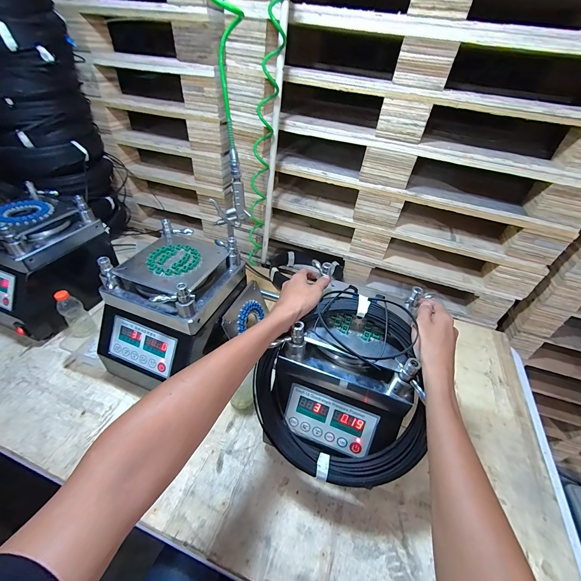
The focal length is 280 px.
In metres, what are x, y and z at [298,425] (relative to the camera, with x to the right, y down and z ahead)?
(0.014, 0.238, 0.490)

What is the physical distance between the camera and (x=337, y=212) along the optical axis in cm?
93.5

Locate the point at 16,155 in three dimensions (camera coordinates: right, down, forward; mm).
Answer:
(-811, -401, 822)

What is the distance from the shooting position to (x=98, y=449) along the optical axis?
236mm

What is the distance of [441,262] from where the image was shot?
1.007 meters

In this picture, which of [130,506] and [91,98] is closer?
[130,506]

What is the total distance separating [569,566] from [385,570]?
1.049 feet

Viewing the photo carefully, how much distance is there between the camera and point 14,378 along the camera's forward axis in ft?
2.120

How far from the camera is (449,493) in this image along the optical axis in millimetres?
268

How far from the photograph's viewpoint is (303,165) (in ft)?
2.911

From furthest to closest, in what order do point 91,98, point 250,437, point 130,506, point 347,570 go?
point 91,98 > point 250,437 > point 347,570 > point 130,506

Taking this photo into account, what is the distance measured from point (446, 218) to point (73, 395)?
1.167 m

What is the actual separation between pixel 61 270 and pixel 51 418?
36.8 cm

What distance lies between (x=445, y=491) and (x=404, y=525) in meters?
0.316

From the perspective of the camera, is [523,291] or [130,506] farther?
[523,291]

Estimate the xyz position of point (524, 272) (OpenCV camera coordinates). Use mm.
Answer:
(703, -53, 833)

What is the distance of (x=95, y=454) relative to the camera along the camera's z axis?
0.232 m

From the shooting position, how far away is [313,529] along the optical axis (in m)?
0.482

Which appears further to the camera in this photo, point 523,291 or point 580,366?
point 580,366

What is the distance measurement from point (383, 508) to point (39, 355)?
859 mm

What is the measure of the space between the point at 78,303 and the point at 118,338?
0.236 meters

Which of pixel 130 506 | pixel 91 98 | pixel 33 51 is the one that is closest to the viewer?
pixel 130 506

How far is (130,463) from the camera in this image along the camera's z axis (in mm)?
234
